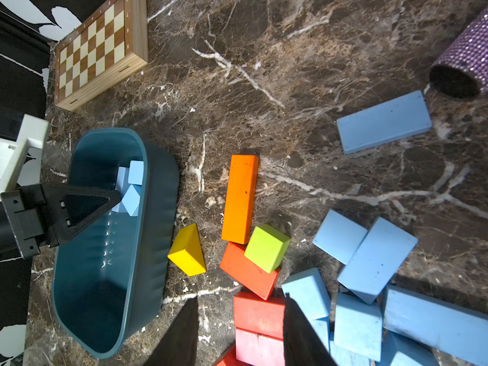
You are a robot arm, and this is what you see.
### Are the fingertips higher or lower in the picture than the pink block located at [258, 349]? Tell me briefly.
The fingertips are higher in the picture.

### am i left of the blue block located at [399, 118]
yes

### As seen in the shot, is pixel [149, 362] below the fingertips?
Yes.

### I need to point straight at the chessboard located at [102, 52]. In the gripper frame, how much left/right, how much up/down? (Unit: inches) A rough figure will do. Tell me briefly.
Shift 9 inches left and 5 inches up.

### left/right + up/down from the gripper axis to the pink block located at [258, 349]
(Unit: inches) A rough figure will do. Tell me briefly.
Move the gripper 1 inch right and 5 inches down.

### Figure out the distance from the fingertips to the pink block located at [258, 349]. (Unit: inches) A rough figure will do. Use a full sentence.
The gap between the jaw tips and the pink block located at [258, 349] is about 6 inches.

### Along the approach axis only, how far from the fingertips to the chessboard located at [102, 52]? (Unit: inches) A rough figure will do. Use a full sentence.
The gripper's remaining advance to be level with the chessboard located at [102, 52] is 13 inches.

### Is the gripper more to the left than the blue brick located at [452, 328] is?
yes

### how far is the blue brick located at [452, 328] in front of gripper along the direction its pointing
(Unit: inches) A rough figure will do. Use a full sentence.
The axial distance from the jaws to the blue brick located at [452, 328] is 1 inch.

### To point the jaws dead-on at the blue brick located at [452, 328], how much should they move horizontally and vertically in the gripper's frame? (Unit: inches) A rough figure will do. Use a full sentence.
It's 6 inches right and 2 inches down in the gripper's frame.

